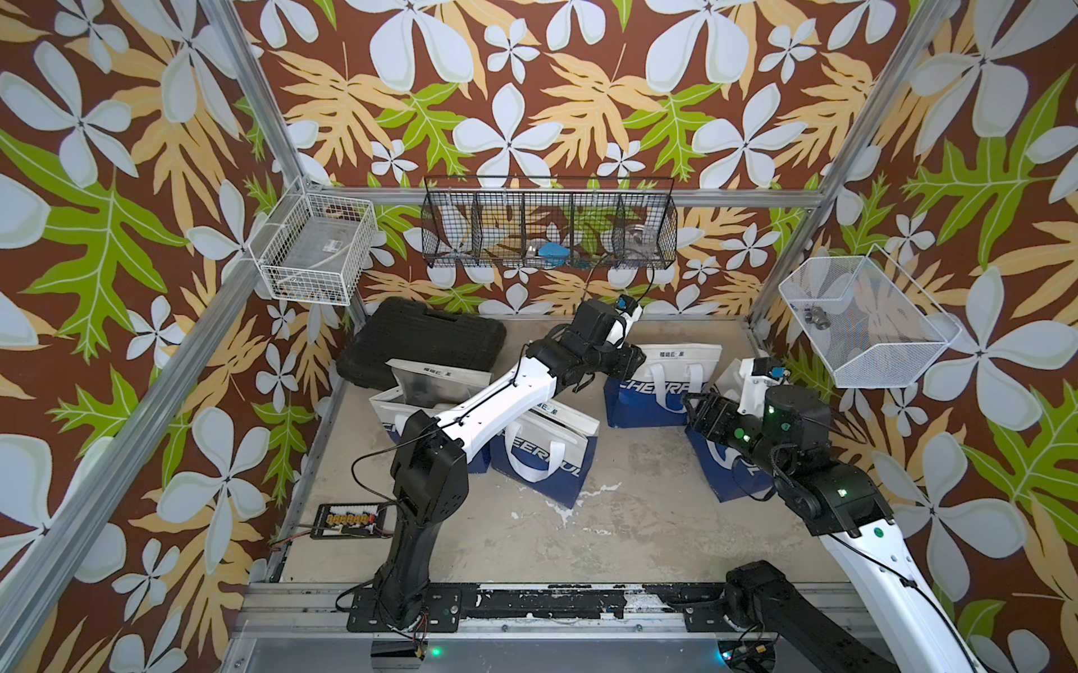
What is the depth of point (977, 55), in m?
0.634
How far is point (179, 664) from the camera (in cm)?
62.0
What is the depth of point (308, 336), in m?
0.996
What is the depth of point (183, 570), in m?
0.632
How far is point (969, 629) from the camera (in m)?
0.633
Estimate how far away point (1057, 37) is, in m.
0.531
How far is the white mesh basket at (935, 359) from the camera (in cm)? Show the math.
Opposite edges: (910, 387), (960, 331)
Actual size ≈ 12.7 cm
Apparent size = √((960 - 910)² + (387 - 331)²) = 75 px
Focal length ≈ 410 px
Distance from the camera = focal length × actual size / apparent size = 410 × 12.7 / 75 = 69.4 cm
